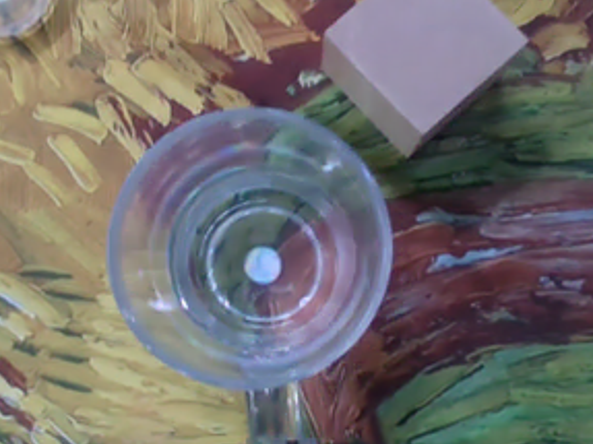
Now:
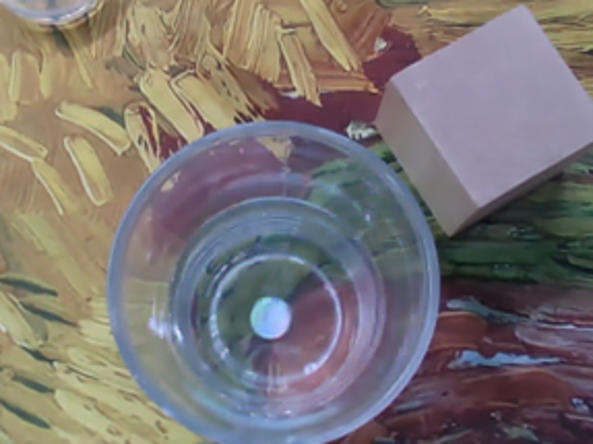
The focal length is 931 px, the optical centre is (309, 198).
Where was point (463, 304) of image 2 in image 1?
[431, 215]
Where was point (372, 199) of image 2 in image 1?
[321, 151]
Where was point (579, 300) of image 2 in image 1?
[532, 191]
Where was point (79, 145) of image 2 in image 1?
[62, 141]
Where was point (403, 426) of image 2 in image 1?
[397, 330]
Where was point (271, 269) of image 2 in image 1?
[254, 221]
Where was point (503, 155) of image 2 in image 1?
[435, 82]
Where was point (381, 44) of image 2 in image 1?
out of view
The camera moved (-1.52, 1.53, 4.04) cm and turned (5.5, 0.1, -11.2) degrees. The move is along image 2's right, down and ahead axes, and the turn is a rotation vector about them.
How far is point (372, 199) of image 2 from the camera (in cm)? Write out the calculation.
Match in image 1: (321, 151)
Lens distortion: small
With the camera's turn undone = (321, 151) rotated by (-5.5, -0.1, 11.2) degrees = (320, 243)
Parallax in x = 320 - 372 = -52 px
Pixels from centre = 320 - 309 = 11 px
Depth = (focal length × move right - pixels from centre × move ahead) / parallax = (931 × (-1.52) - 11 × 4.04) / (-52) = (-1415.12 - 44.44) / (-52) = -1459.56 / (-52) = 28.1 cm
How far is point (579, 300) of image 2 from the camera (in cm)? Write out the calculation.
Match in image 1: (532, 191)
Lens distortion: small
With the camera's turn undone = (532, 191) rotated by (-5.5, -0.1, 11.2) degrees = (520, 324)
Parallax in x = 520 - 579 = -59 px
Pixels from centre = 520 - 309 = 211 px
Depth = (focal length × move right - pixels from centre × move ahead) / parallax = (931 × (-1.52) - 211 × 4.04) / (-59) = (-1415.12 - 852.44) / (-59) = -2267.56 / (-59) = 38.4 cm
